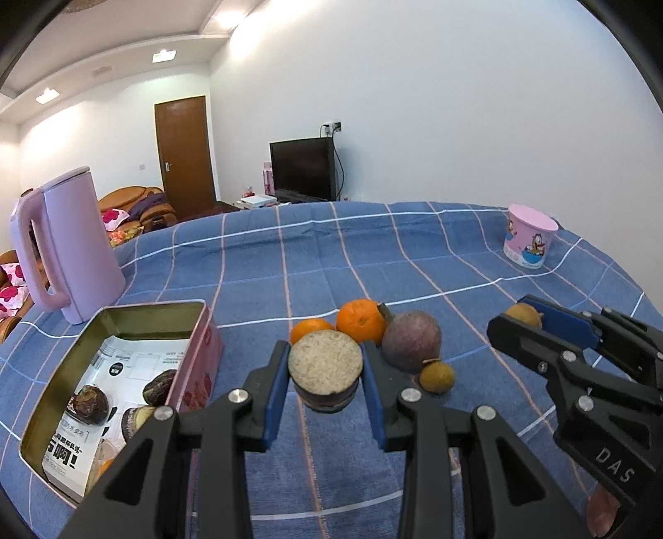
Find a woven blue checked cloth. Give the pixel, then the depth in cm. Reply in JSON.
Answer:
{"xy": [414, 257], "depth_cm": 36.3}

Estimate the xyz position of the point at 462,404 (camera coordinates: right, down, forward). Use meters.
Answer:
(0.104, 0.091, 0.155)

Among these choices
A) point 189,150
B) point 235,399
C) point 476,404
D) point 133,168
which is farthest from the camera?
point 189,150

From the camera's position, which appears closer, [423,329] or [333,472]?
[333,472]

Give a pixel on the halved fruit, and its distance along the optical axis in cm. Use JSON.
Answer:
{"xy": [325, 365], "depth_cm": 10.7}

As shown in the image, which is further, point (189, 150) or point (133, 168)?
point (189, 150)

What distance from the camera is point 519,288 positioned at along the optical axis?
0.275 metres

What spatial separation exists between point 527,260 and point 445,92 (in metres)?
1.019

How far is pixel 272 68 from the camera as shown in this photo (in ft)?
5.553

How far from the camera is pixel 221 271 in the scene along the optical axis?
1.115 feet

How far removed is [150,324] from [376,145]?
1472mm

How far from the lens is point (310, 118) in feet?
5.343

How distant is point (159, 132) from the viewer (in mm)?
2828

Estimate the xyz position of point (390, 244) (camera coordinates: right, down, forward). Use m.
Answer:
(0.102, -0.061, 0.378)

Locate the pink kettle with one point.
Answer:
(71,245)

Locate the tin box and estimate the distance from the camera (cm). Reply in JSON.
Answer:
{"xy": [124, 315], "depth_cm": 20.8}

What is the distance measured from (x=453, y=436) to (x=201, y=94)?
4.793 meters

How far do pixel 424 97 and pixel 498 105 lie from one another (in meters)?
0.392

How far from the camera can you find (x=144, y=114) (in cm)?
250.7

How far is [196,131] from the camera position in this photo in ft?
10.604

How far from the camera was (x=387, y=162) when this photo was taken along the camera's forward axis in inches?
51.24
